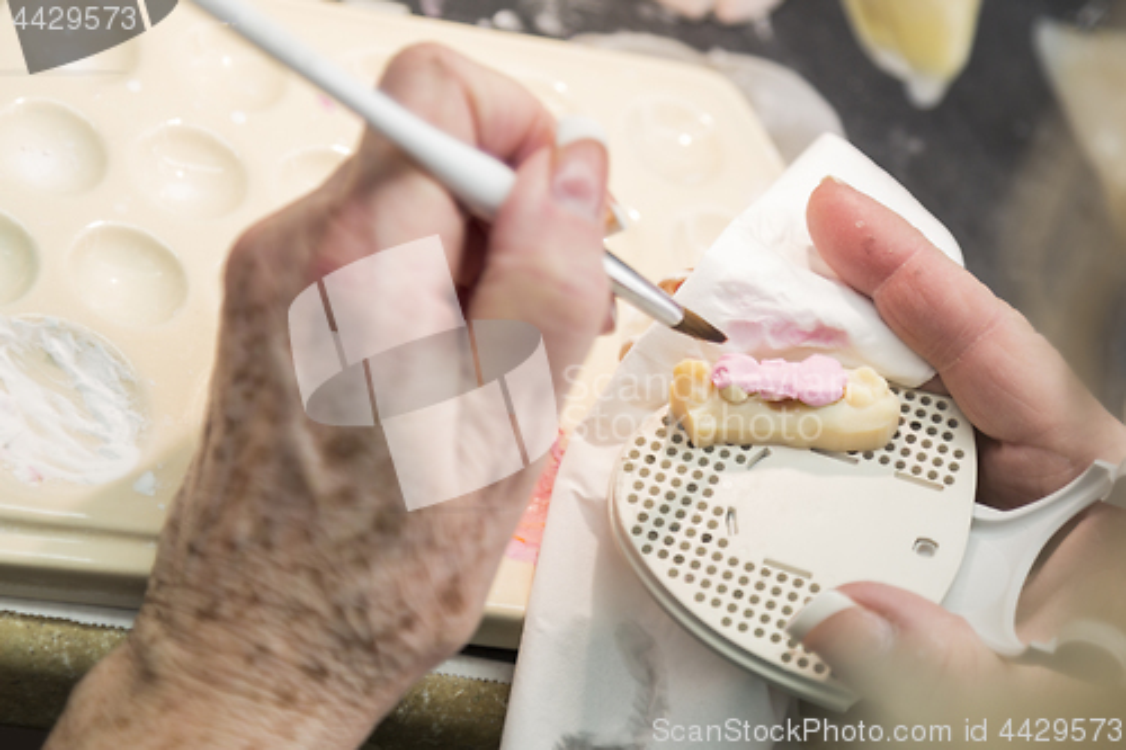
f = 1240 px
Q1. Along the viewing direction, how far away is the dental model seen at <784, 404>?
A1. 0.293 meters

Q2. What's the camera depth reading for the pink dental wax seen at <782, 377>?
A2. 0.291 meters

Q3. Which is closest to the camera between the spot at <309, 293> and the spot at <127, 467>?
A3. The spot at <309, 293>

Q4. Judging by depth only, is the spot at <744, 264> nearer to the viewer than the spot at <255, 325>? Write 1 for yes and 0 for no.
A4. 0

